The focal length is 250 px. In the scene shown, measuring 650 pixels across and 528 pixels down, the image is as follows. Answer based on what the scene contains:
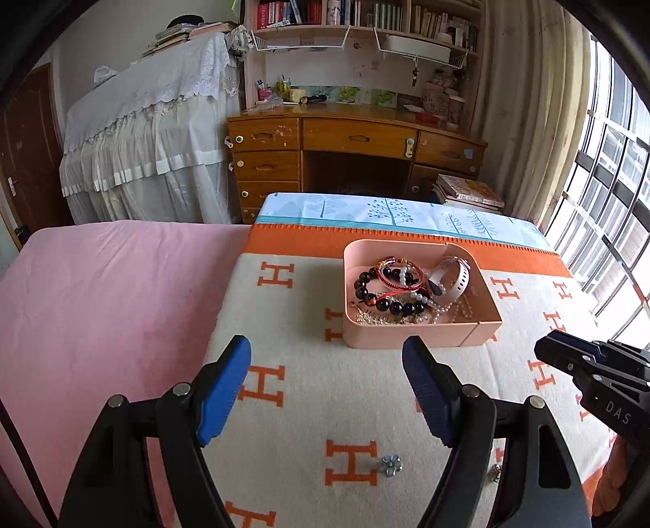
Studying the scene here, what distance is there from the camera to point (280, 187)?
114.0 centimetres

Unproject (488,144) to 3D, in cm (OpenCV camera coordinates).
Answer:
(75.8, -60.0, 84.4)

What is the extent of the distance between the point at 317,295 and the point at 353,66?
1.45 m

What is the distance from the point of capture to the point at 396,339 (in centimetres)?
23.7

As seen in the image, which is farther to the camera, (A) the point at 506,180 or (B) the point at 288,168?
(B) the point at 288,168

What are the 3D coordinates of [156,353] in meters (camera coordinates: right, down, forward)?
(-0.300, 0.140, 0.360)

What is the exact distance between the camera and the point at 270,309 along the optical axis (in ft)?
0.94

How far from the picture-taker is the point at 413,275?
0.32 meters

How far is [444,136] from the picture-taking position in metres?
0.85

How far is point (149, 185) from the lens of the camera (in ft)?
3.33

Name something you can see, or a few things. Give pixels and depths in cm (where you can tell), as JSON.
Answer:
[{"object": "white watch", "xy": [451, 278]}, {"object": "pink sheet", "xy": [102, 305]}, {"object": "pink jewelry box", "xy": [425, 335]}, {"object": "wooden desk", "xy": [358, 137], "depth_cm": 92.9}]

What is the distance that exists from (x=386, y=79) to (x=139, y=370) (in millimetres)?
1662

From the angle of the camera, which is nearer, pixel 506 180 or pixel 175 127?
pixel 506 180

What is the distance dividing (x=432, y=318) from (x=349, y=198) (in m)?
0.29

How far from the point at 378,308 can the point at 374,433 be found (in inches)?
5.20

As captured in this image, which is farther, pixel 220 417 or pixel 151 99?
pixel 151 99

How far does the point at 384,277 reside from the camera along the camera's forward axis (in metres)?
0.29

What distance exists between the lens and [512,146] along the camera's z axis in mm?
686
